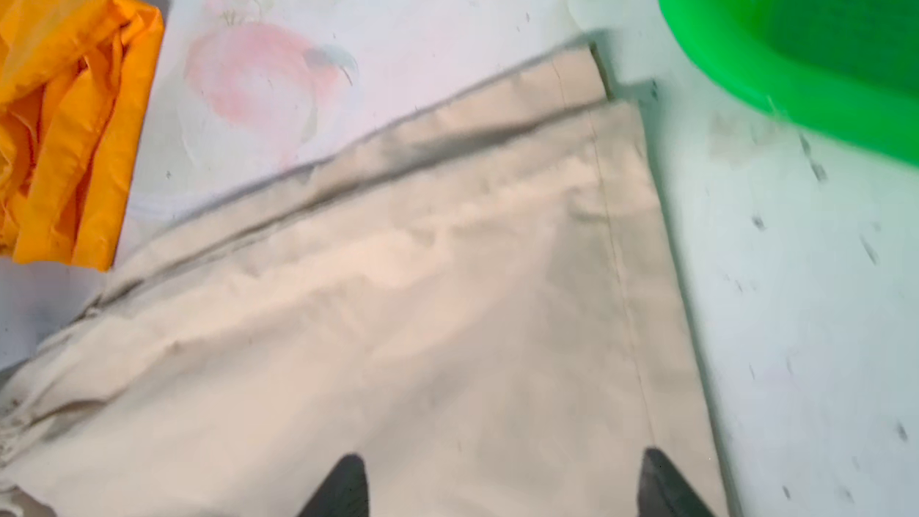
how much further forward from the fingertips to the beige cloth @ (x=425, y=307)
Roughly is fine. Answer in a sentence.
The fingertips would draw even with the beige cloth after a forward move of 17 centimetres.
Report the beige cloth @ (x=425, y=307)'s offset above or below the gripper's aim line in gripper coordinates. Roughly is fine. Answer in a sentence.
For the arm to point straight at the beige cloth @ (x=425, y=307), its up/down shift in the end effector's frame is 10 centimetres down.
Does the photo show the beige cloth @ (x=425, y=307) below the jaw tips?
No.
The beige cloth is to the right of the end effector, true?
No.
